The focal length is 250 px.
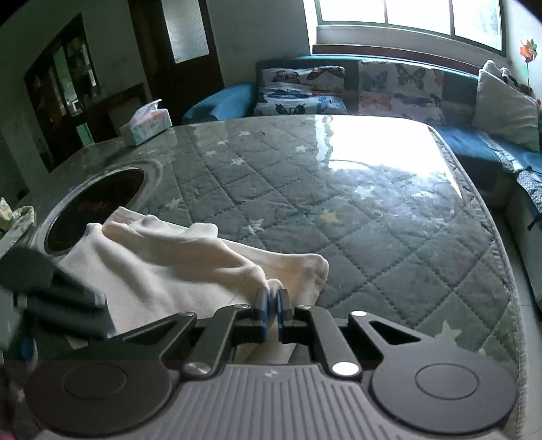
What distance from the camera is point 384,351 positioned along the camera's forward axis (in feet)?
0.210

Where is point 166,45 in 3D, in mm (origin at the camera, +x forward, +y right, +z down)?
(1880, -1081, -1957)

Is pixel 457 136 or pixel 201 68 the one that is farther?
pixel 201 68

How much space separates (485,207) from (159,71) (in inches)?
111.37

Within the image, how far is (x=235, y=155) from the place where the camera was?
391 mm

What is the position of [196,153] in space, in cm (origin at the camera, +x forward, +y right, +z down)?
(43.1, -13.7, -15.0)

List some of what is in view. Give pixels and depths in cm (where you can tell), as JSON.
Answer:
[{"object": "glass-topped quilted table", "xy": [339, 203]}, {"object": "cream-white garment", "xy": [163, 267], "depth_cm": 18.5}, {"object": "tissue box", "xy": [146, 127], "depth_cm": 54.8}, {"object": "round dark inset", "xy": [95, 206], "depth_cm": 37.0}]

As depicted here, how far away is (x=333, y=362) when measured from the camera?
6.1 centimetres

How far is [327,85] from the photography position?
1.472 metres

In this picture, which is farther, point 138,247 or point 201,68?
point 201,68

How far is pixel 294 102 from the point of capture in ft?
4.739

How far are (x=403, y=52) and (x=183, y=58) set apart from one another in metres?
2.149

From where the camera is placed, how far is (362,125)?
429 mm

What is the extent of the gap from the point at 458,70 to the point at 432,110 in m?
0.570

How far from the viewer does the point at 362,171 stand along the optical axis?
31.0 cm

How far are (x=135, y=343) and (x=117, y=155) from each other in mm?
650

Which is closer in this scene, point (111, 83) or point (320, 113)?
point (320, 113)

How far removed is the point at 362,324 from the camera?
0.278ft
